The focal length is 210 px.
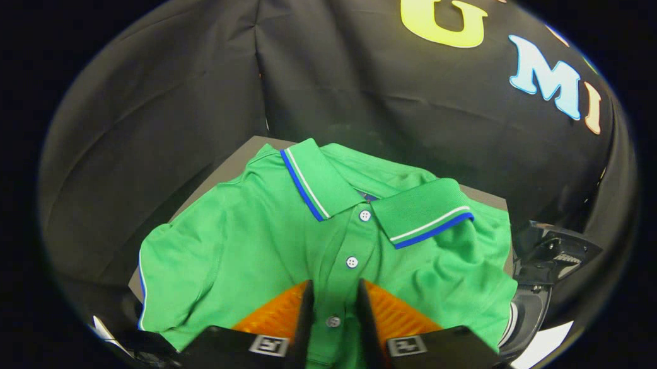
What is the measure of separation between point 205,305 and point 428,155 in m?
0.82

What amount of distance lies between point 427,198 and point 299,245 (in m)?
0.12

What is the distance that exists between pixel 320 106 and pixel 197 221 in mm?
660

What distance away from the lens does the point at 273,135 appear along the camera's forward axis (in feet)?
2.72

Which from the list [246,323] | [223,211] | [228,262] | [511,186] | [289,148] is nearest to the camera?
[246,323]

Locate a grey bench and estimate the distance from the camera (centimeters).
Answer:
(247,148), 32.2 centimeters

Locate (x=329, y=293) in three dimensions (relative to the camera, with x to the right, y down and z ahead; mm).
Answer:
(-1, 97, 140)

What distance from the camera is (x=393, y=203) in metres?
0.18

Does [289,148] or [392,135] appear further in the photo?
[392,135]

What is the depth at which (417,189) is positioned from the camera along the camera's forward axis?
0.581 feet

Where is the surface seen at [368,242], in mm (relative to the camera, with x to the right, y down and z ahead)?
(34, 58, 169)

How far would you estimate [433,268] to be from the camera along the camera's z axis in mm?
148

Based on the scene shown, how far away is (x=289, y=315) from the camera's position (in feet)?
0.29

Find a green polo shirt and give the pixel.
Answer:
[260,246]

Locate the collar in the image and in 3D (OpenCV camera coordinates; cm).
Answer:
(367,199), at (3.8, 1.7, 20.2)

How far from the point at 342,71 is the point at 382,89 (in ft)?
0.50

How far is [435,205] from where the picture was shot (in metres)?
0.16

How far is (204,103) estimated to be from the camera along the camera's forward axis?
21.10 inches

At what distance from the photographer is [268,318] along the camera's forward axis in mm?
82

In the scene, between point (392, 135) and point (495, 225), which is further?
point (392, 135)
